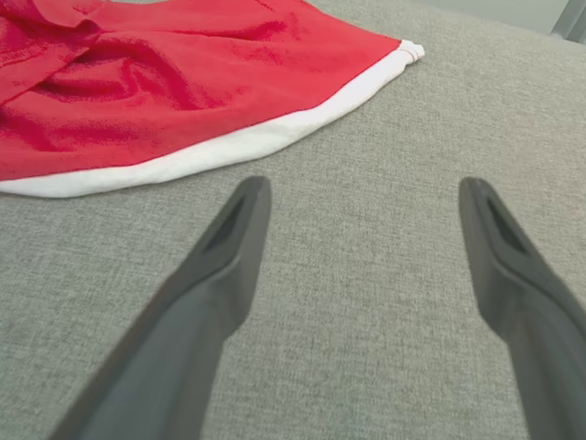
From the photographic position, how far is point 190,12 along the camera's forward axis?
0.278m

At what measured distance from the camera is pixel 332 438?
0.158 meters

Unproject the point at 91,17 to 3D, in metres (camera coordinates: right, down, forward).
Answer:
(-0.102, -0.103, 0.240)

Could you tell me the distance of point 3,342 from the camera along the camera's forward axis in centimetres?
16.6

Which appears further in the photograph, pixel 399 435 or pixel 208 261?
pixel 399 435

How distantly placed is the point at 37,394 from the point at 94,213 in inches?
2.65

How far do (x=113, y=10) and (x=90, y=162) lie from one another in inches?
4.35

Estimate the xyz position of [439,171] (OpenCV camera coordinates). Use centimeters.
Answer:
(7.4, -2.4, 22.9)

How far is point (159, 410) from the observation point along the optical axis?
67 millimetres

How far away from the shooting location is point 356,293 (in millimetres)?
186

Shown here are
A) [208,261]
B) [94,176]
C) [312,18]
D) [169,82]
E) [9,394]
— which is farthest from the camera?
[312,18]

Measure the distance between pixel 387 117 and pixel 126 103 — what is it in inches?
5.20

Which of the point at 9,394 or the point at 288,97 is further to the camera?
the point at 288,97

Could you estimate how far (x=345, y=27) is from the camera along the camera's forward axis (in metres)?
0.288

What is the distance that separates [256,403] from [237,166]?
4.00 inches

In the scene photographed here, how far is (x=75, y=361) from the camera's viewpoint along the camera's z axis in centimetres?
16.4

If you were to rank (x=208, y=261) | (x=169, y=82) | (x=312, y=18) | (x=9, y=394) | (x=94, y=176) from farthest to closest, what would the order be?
(x=312, y=18) → (x=169, y=82) → (x=94, y=176) → (x=9, y=394) → (x=208, y=261)

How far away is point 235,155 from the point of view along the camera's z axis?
0.212m

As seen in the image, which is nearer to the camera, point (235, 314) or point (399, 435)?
point (235, 314)

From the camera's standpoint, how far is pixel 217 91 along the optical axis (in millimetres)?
218

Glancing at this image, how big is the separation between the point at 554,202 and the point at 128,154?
0.204 meters

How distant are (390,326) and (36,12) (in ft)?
0.670

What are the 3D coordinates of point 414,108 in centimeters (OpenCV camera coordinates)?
(7.0, -6.4, 25.8)
